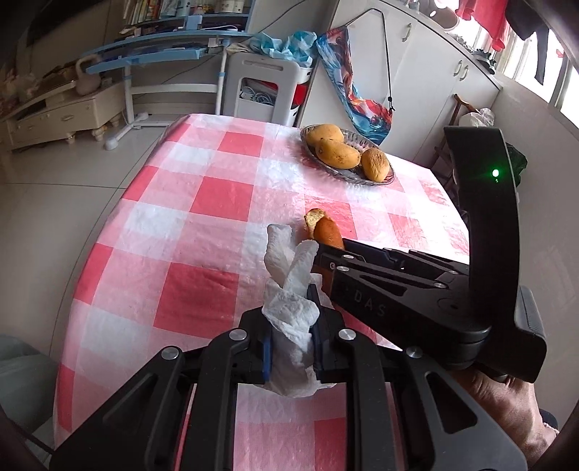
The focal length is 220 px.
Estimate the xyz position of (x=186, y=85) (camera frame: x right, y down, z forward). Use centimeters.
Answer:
(-52.9, -78.3, 88.2)

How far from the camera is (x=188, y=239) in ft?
0.56

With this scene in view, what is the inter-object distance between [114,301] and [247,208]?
14.5 centimetres

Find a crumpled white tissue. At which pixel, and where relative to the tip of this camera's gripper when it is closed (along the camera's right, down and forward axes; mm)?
(290, 268), offset (1, -19, -26)

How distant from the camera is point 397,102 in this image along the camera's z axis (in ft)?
3.10

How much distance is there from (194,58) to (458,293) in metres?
0.88

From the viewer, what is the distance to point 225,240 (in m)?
0.18

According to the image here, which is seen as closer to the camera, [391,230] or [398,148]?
[391,230]

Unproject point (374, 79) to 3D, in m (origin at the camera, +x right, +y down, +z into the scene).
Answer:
(0.431, -0.778, 0.849)

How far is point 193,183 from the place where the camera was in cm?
21.2

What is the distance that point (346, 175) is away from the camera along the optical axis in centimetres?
26.2

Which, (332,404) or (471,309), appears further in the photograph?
(332,404)

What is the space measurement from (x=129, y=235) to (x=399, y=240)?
276 mm

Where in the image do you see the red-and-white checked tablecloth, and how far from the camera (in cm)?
(214,196), 20.9 cm

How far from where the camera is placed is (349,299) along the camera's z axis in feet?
0.33

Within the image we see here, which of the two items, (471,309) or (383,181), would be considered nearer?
(471,309)

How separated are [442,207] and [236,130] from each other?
35.7cm

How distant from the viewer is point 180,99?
3.549ft

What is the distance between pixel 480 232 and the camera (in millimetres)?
62
